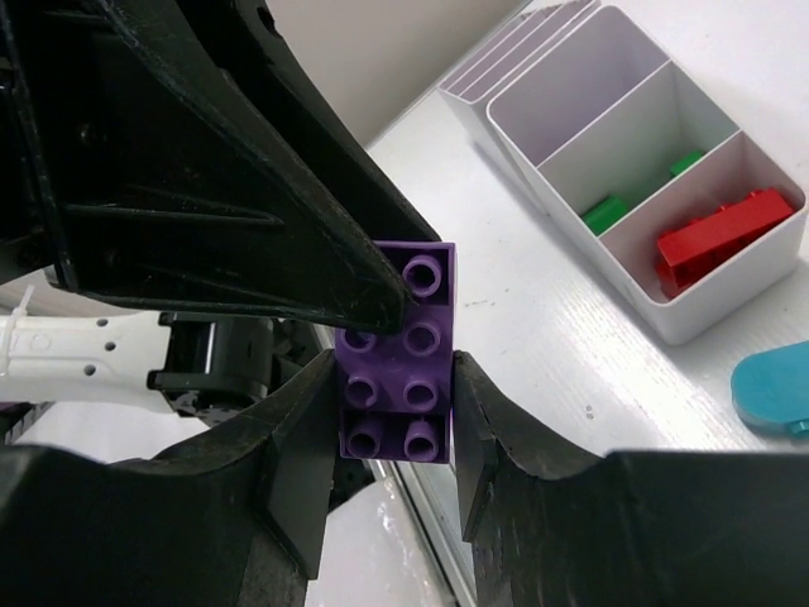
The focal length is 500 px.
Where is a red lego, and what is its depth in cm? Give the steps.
Location: (721, 233)
Edge pixels: (704, 217), (731, 255)
Apparent size = sqrt((731 - 704)**2 + (255 - 217)**2) = 47 px
Actual size ~ 2.5 cm
Depth = focal length * actual size / apparent size = 500 * 2.5 / 47 = 26.6 cm
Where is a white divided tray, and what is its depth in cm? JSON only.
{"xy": [689, 318], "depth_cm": 28.5}
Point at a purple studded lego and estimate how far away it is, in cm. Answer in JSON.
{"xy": [395, 367], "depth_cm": 13.0}
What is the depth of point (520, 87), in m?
0.30
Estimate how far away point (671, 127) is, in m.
0.31
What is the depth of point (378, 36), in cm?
55.0
